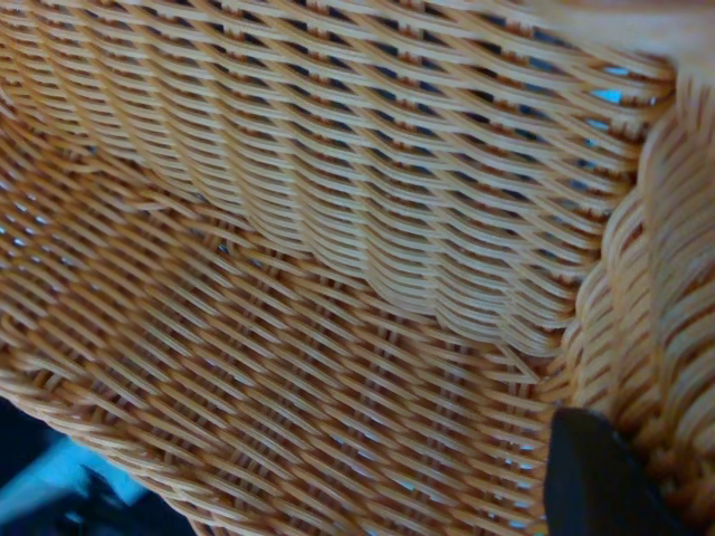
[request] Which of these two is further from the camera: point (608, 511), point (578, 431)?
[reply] Looks like point (578, 431).
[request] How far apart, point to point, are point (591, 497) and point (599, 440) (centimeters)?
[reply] approx 1.6 cm
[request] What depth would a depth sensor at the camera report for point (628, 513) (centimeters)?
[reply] I'd estimate 9.1 cm.
